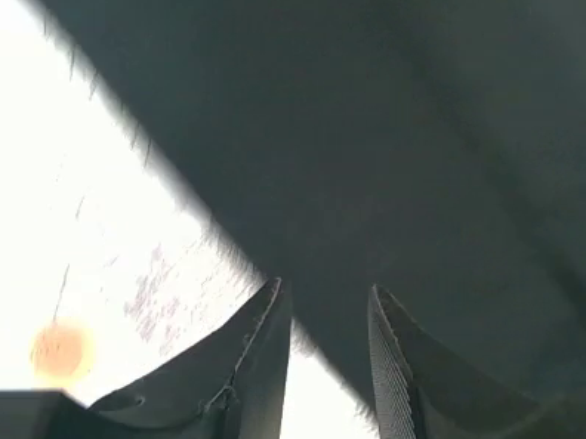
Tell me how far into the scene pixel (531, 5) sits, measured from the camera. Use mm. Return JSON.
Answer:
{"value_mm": 262}
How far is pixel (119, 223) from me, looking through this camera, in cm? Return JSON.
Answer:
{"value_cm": 25.5}
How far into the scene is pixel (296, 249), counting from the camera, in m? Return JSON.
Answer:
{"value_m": 0.271}
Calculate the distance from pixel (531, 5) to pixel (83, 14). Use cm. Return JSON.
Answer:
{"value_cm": 19.6}
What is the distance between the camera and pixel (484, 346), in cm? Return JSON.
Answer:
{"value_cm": 29.9}
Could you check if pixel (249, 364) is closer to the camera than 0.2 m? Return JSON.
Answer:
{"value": true}
